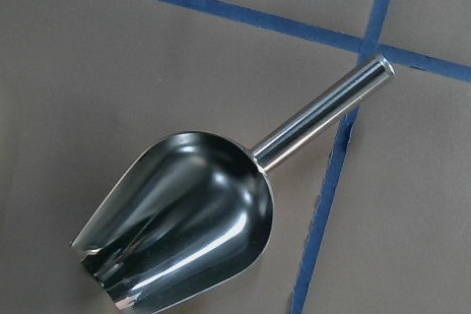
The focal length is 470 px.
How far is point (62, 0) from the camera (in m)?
0.32
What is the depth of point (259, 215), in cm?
30.0
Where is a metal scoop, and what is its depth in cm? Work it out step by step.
Location: (182, 224)
Edges: (103, 286), (382, 57)
Size in the image = √((382 - 103)² + (286 - 57)²) = 361 px
Actual size ≈ 24.0 cm
Distance from the camera = focal length · actual size / size in the image = 470 · 24.0 / 361 = 31.2 cm
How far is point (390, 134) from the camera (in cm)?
32.8
